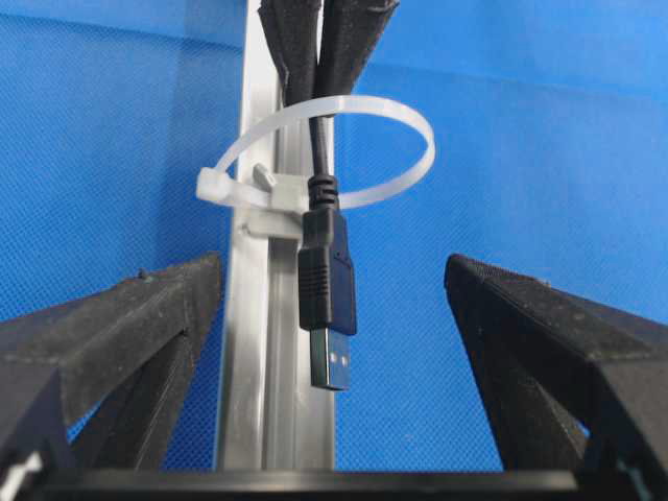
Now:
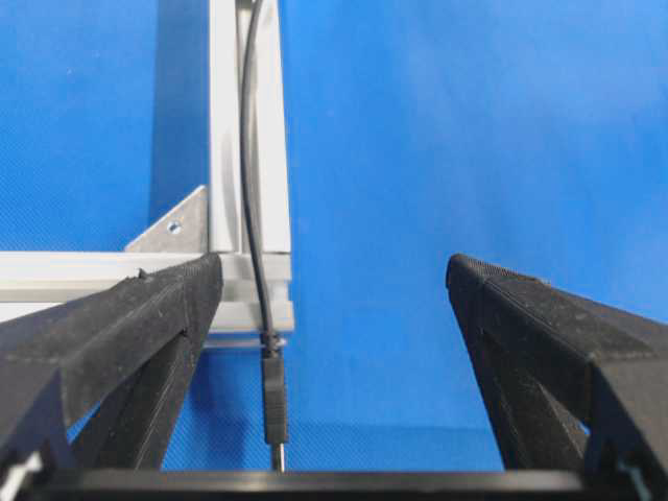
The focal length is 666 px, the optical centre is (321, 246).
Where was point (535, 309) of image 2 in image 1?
on the gripper
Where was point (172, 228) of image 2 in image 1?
out of view
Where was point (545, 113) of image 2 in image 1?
out of view
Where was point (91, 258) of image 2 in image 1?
out of view
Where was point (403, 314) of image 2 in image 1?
out of view
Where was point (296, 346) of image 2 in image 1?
out of view
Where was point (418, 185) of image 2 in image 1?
out of view
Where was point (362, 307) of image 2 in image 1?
out of view
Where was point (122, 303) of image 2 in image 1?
on the gripper
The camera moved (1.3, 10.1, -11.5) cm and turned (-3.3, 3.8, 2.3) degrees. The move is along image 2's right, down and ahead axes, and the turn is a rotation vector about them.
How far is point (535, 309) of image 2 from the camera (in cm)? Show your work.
Same point in image 1: it moves with the camera, so can't triangulate
Depth ~ 10.6 cm
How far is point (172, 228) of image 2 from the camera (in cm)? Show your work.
Same point in image 1: out of view, so can't triangulate
Depth ~ 25.0 cm
